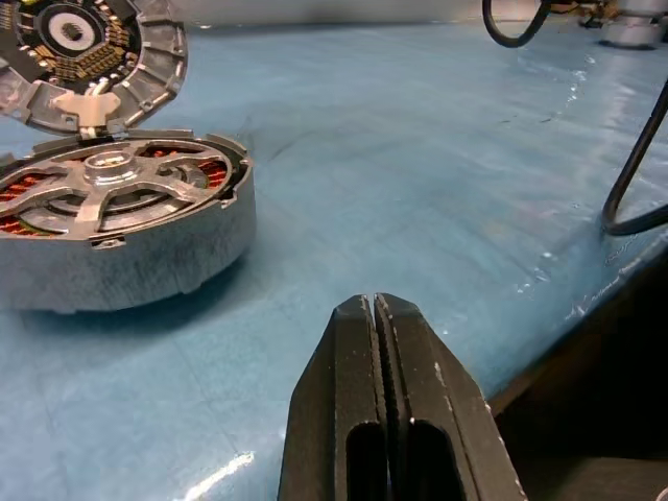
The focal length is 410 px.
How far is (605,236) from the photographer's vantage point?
217 millimetres

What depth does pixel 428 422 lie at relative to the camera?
61 millimetres

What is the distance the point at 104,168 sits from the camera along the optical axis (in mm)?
162

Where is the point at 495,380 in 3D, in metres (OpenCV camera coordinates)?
(0.057, 0.045, 0.145)

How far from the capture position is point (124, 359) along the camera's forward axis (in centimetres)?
13.3

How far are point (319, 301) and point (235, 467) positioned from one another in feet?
0.222

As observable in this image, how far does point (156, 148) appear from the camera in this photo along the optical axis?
0.188 metres

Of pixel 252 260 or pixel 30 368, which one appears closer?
pixel 30 368

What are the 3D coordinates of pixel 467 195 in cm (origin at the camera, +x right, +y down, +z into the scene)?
(7.9, -3.5, 24.4)

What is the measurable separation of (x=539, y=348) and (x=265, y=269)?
114 mm

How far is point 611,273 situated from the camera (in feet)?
0.641

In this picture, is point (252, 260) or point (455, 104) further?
point (455, 104)

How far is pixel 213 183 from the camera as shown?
0.162 m

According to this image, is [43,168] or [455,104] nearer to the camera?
[43,168]

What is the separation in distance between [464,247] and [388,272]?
4.6 cm

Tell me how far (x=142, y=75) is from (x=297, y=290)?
124 mm

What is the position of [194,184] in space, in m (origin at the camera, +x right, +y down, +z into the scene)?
(-0.056, -0.028, 0.163)

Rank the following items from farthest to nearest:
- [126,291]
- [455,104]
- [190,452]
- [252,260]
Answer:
[455,104], [252,260], [126,291], [190,452]

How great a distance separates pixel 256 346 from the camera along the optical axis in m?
0.141

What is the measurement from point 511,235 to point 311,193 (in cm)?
11.0

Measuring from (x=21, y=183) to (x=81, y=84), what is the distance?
0.052m

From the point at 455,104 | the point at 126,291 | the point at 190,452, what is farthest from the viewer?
the point at 455,104

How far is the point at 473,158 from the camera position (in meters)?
0.293
